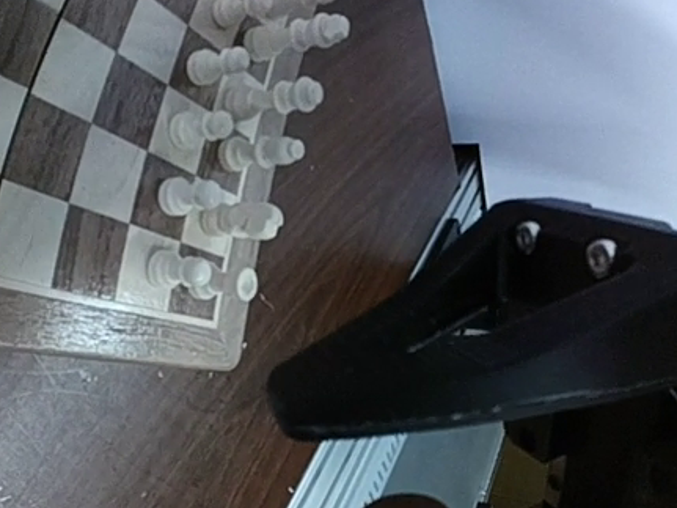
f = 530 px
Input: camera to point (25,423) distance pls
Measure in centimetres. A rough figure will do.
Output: 18 cm
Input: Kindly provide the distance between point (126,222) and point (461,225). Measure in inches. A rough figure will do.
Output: 19 in
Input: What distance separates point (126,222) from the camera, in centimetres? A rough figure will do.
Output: 20 cm
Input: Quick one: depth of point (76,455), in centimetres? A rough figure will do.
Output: 20 cm
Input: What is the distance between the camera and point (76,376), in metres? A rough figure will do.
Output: 0.21 m
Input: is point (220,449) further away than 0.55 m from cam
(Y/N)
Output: N
